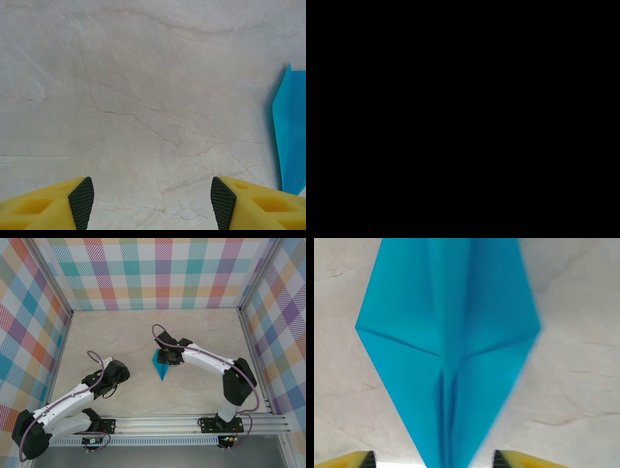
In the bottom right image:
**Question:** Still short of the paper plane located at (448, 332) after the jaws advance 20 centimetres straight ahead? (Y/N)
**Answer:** N

